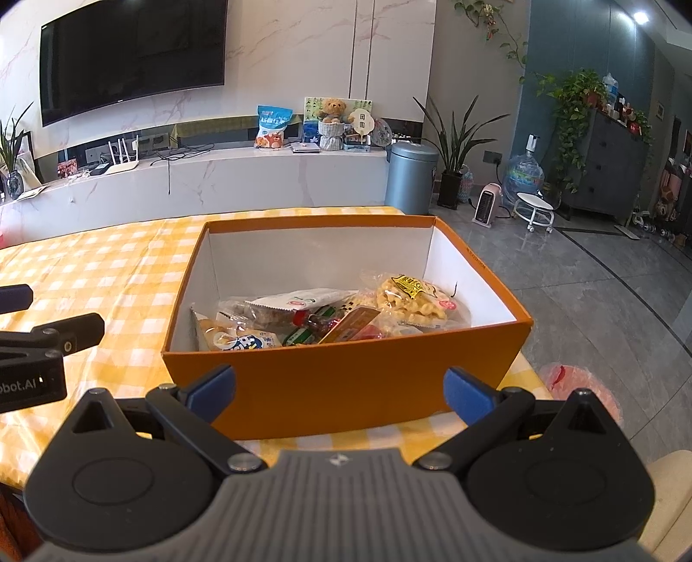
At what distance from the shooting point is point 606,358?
904 mm

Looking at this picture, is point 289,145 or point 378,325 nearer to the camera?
point 378,325

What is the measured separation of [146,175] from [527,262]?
1954mm

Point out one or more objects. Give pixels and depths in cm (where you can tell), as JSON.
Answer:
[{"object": "white stool", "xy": [536, 210], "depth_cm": 171.8}, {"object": "blue-grey bin", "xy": [411, 178], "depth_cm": 149.7}, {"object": "small heater", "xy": [488, 209], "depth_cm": 164.2}, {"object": "blue wall", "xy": [575, 52]}, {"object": "potted plant", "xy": [454, 160], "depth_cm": 174.3}, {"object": "dark grey cabinet", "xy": [610, 164]}]

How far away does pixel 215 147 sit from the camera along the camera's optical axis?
158.4cm

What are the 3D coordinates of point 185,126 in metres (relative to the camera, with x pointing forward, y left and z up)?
(1.487, 0.861, 0.921)

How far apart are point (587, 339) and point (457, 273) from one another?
1.054 meters

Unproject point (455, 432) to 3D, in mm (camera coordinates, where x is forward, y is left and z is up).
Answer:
(274, -108, -133)

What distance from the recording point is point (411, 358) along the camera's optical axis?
9.26 inches

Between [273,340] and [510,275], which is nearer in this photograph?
[273,340]

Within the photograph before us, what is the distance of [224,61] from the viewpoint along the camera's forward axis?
124.7 centimetres

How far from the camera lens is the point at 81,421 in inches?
2.39

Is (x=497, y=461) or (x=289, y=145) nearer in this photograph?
(x=497, y=461)

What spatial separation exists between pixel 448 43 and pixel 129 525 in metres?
2.209

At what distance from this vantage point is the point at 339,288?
1.422 ft

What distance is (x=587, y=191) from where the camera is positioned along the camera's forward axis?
1.915 m

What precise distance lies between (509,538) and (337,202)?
174.3 centimetres

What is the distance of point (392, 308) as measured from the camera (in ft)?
1.151
